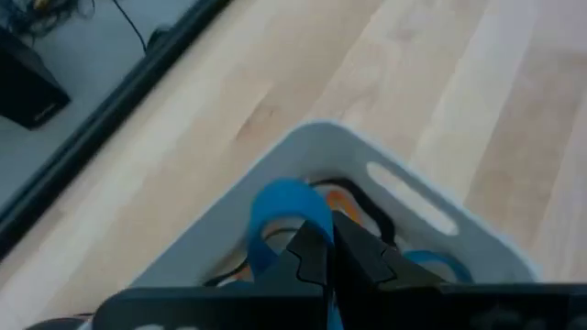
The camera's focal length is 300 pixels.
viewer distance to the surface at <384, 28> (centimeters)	29.0
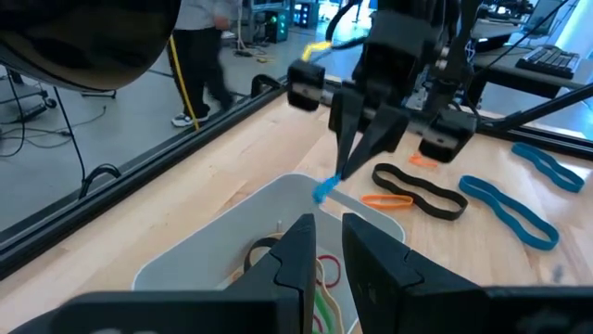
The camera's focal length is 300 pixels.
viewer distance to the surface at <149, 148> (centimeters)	200.7
